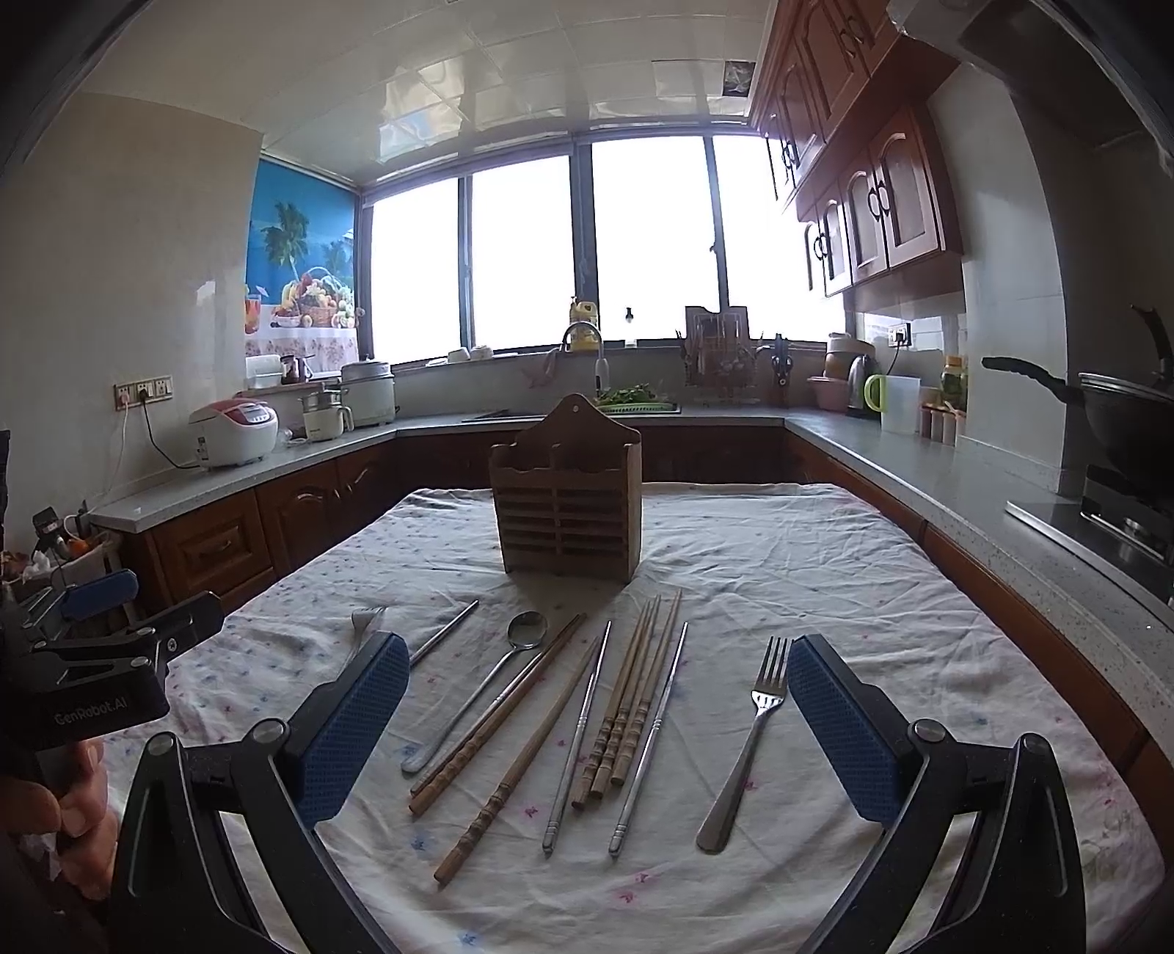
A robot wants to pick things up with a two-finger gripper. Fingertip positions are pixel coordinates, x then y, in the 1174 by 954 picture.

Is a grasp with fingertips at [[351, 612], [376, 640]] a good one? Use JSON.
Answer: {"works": true}

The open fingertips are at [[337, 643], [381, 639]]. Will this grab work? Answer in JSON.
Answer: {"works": false, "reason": "misses"}

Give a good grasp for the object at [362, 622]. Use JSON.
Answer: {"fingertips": [[346, 625], [387, 622]]}

